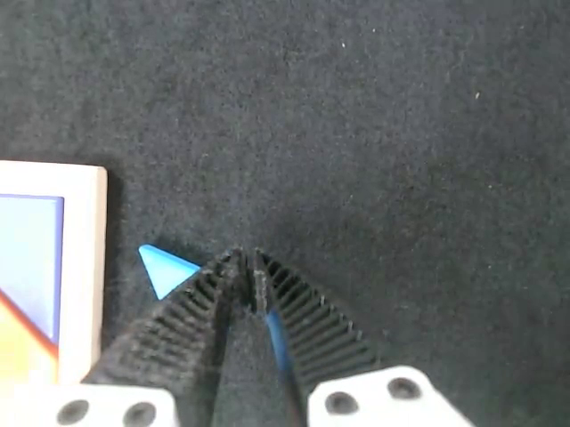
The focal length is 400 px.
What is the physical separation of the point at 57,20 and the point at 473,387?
0.188 meters

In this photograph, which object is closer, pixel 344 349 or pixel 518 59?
pixel 344 349

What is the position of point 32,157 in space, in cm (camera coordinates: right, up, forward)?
(-8.2, 1.6, 13.5)

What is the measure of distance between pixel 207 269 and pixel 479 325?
96mm

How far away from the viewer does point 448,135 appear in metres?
0.136

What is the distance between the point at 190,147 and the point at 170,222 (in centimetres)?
2.6

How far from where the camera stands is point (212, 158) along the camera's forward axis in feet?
0.446

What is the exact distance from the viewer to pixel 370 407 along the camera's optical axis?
0.073m

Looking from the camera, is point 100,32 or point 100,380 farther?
point 100,32

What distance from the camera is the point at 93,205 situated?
0.131 m

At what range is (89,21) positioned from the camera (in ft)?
0.437

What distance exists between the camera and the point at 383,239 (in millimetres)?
138

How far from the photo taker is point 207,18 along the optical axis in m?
0.134

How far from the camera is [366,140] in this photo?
5.36 inches

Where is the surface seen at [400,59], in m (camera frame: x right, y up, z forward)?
(0.040, 0.049, 0.135)

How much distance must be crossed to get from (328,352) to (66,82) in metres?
0.118

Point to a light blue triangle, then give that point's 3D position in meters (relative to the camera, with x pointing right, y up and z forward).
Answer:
(165, 268), at (-0.037, -0.020, 0.130)
